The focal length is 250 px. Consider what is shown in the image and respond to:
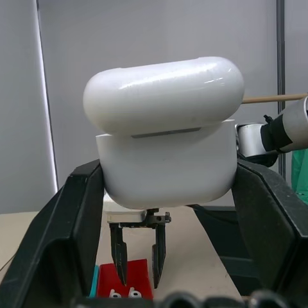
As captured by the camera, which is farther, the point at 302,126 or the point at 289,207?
the point at 302,126

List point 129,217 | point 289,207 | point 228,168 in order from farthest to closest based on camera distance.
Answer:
1. point 129,217
2. point 228,168
3. point 289,207

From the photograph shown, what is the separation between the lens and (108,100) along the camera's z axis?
7.4 cm

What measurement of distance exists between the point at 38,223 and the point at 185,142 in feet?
0.172

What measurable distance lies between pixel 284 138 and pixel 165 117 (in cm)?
32.3

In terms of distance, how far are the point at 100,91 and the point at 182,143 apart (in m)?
0.033

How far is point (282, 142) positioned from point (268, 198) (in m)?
0.319

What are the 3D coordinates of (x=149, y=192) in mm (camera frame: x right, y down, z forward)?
(-2, 14, 91)

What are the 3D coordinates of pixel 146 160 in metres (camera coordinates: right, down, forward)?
(-0.003, 0.002, 0.089)

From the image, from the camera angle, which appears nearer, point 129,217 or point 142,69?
point 142,69

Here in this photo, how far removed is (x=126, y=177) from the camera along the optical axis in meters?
0.090

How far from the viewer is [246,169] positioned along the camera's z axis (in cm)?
8.8

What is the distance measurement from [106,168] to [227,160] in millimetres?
43

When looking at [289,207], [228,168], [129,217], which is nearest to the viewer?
[289,207]

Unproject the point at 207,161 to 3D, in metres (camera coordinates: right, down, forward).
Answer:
(0.019, 0.003, 0.089)

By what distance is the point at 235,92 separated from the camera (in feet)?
0.245

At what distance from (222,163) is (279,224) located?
3.0 centimetres

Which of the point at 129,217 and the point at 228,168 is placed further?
the point at 129,217

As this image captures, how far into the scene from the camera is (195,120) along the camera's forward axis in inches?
3.13

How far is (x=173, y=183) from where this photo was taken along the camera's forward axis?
3.56 inches

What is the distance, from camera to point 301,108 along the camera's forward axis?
1.061 feet

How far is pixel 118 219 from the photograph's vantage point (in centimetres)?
29.0

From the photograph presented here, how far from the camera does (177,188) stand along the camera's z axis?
0.091 m
